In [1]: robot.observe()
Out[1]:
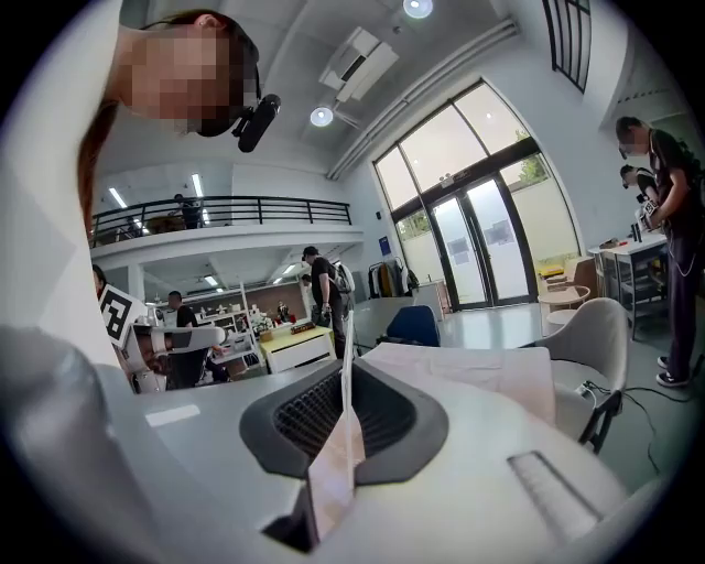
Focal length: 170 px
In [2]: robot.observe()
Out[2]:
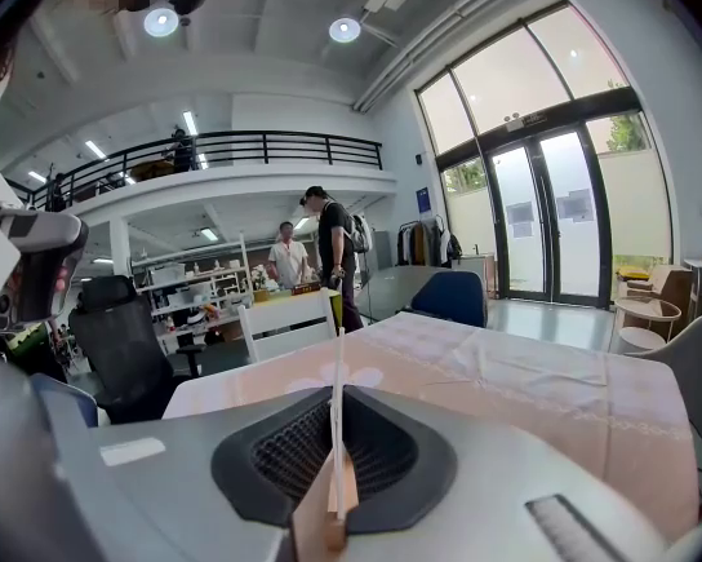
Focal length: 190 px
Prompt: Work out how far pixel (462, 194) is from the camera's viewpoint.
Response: 3.21 metres

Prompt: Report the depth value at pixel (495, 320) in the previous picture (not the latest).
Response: 2.25 metres

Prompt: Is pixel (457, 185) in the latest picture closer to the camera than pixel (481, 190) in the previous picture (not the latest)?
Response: no

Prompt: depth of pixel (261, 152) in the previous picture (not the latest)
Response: 3.65 metres

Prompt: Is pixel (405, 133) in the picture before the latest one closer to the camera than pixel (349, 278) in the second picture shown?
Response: no

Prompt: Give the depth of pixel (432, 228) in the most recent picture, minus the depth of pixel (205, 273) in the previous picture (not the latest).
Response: -0.85 metres

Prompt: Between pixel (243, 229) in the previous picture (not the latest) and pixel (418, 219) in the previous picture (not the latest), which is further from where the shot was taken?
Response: pixel (418, 219) in the previous picture (not the latest)

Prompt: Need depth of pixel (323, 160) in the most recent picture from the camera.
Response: 3.64 metres

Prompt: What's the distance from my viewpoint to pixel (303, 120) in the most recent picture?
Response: 3.49 metres

